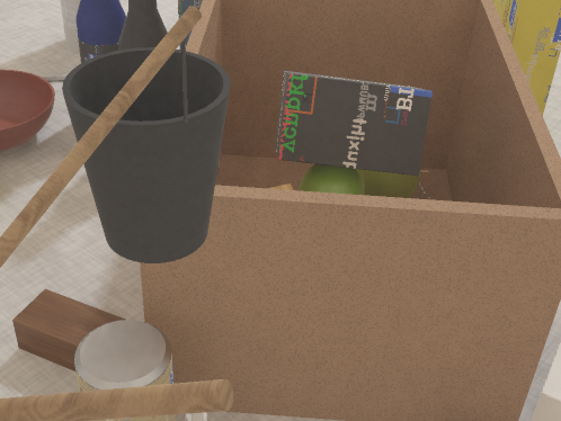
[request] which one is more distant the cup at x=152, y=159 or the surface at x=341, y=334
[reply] The surface at x=341, y=334
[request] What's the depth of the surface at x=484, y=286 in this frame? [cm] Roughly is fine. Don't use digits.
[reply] Fifty-five centimetres
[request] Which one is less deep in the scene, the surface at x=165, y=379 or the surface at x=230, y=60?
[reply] The surface at x=165, y=379
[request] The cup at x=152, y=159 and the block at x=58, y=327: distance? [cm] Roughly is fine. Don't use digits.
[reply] Thirty-nine centimetres
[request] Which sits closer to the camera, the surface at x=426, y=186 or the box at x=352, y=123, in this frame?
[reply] The box at x=352, y=123
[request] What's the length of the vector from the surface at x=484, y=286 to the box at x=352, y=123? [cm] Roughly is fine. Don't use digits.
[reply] Eighteen centimetres
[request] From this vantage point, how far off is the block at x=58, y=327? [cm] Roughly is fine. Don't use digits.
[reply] Sixty-seven centimetres
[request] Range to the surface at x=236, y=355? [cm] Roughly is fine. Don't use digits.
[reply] Sixty-one centimetres
